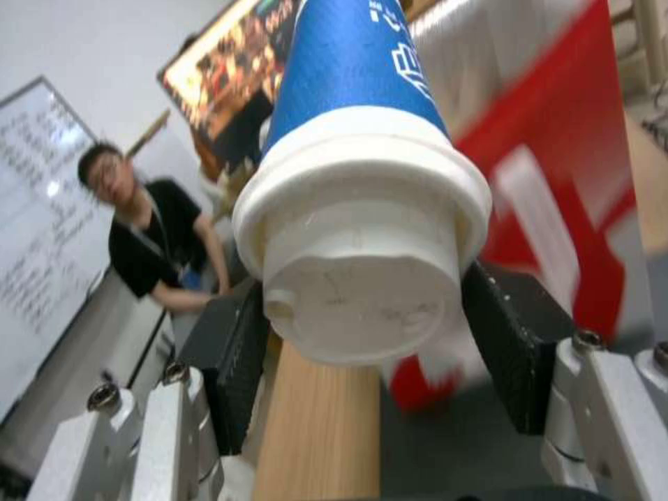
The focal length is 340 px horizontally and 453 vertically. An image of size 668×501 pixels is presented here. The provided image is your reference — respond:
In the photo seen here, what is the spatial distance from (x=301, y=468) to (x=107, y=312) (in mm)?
2291

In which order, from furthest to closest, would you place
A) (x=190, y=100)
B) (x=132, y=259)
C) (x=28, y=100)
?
(x=28, y=100) > (x=132, y=259) > (x=190, y=100)

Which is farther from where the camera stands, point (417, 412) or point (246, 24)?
point (246, 24)

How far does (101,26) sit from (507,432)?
132.13 inches

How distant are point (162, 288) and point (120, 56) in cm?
191.4

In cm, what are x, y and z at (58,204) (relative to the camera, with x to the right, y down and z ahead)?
(-165.7, -21.0, 202.1)

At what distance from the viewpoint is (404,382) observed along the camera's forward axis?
43.0cm

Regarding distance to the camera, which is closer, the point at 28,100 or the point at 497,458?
the point at 497,458

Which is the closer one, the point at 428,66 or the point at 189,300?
the point at 428,66

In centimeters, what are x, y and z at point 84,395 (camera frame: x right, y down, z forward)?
(-151.9, 66.4, 203.4)

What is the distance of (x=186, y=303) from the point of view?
1637mm

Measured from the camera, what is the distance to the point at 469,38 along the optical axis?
373 millimetres

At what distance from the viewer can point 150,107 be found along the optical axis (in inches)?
111.16

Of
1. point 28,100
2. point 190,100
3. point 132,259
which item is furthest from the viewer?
point 28,100

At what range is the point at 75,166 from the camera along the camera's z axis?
2.16 metres

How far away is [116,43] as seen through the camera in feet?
8.82

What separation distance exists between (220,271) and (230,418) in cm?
172.4

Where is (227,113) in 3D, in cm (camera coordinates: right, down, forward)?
(-40.0, -38.5, 127.1)

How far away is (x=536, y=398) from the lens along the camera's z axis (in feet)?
0.30

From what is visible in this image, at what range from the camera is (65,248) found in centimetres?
199.1

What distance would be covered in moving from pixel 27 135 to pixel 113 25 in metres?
1.12

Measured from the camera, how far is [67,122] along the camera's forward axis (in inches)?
86.41

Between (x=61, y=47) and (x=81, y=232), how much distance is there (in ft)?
3.50
